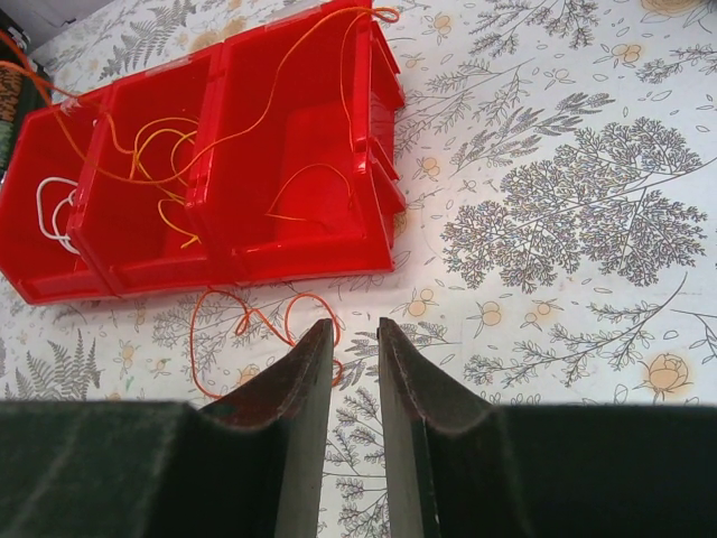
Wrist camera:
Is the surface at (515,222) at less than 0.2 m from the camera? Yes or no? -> no
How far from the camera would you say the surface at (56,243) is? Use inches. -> 16.8 in
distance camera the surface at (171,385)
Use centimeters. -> 35.1 cm
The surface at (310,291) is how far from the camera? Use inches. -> 12.8 in
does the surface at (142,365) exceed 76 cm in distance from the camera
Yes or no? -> no
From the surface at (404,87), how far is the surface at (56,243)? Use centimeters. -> 36.3 cm
